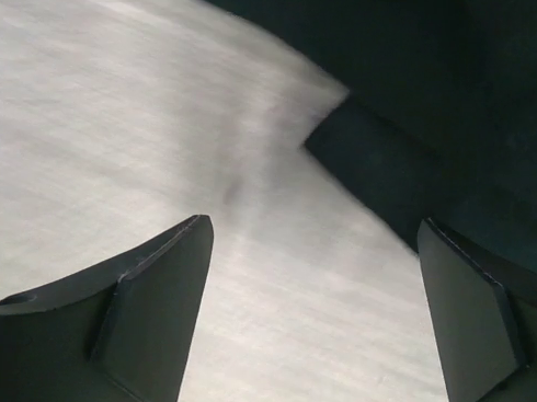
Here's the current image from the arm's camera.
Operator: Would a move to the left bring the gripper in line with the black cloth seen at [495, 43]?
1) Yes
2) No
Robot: 2
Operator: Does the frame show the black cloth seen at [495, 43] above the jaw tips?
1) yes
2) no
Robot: 1
